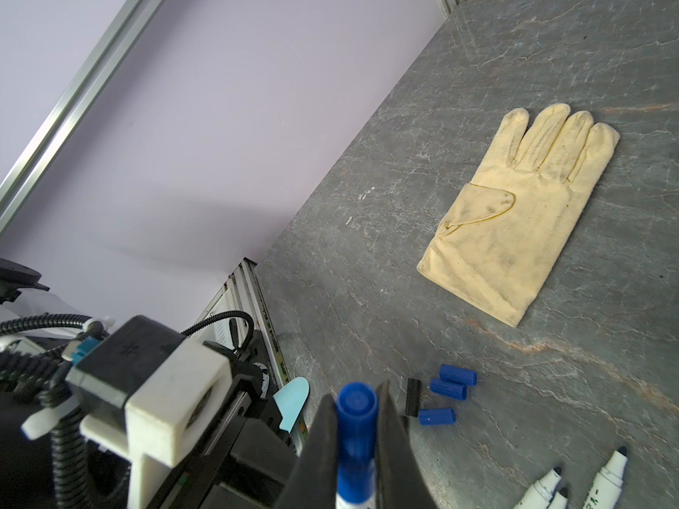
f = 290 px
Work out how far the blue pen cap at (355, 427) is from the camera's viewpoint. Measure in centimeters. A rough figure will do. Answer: 8 centimeters
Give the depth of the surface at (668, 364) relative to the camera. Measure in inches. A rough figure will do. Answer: 8 inches
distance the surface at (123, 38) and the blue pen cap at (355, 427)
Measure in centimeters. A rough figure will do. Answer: 59 centimeters
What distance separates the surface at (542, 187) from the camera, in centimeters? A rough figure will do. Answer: 30 centimeters
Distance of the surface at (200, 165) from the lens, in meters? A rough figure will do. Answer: 0.58 meters
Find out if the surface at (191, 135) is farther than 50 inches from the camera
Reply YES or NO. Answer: NO
